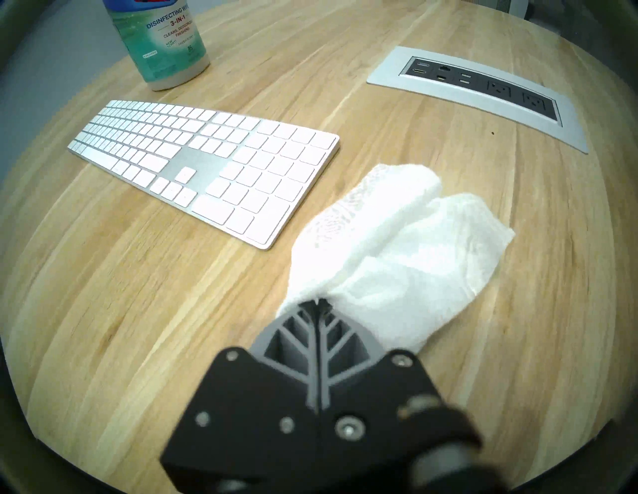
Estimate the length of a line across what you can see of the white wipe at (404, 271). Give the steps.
True size: about 10.1 cm
Edges: (313, 219), (465, 306)
Size in the image = sqrt((465 - 313)^2 + (306 - 219)^2) = 175 px
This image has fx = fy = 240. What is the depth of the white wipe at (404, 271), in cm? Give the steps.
Depth = focal length * true size / size in the image = 240 * 10.1 / 175 = 13.9 cm
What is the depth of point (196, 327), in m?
0.141
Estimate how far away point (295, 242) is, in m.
0.156
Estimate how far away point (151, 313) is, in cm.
14.8
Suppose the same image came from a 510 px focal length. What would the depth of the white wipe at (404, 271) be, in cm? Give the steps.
Depth = focal length * true size / size in the image = 510 * 10.1 / 175 = 29.4 cm
